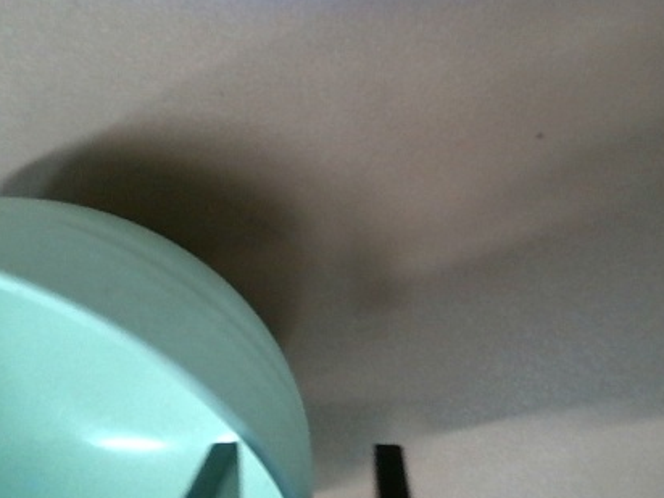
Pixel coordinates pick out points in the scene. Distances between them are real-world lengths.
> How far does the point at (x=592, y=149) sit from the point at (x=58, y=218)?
The distance separating the point at (x=58, y=218) and the point at (x=592, y=149) is roughly 0.110 meters.
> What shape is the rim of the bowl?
Round
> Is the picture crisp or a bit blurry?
The picture is a bit blurry and grainy.
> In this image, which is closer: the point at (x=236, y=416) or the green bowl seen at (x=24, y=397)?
In the depth comparison of the point at (x=236, y=416) and the green bowl seen at (x=24, y=397), the closer one is the point at (x=236, y=416).
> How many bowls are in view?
Just one
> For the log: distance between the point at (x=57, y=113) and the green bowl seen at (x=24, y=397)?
Measured point to point, the point at (x=57, y=113) and the green bowl seen at (x=24, y=397) are 0.090 meters apart.
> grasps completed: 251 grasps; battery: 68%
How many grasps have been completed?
251 grasps have been completed.
